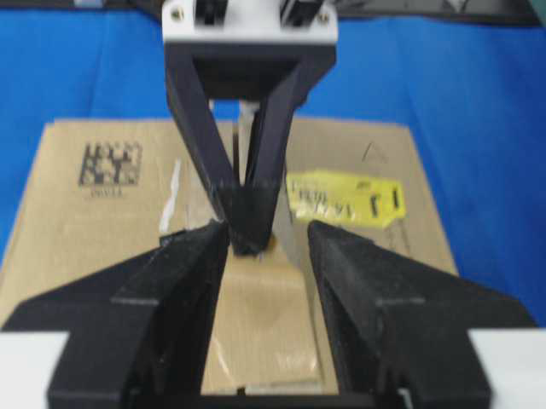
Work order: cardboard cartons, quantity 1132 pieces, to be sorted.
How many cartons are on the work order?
1132 pieces

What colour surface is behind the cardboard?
A blue surface

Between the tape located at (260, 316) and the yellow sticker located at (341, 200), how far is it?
3.2 in.

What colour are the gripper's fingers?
The gripper's fingers are black.

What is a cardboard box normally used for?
It is normally used for packing, storing or shipping things.

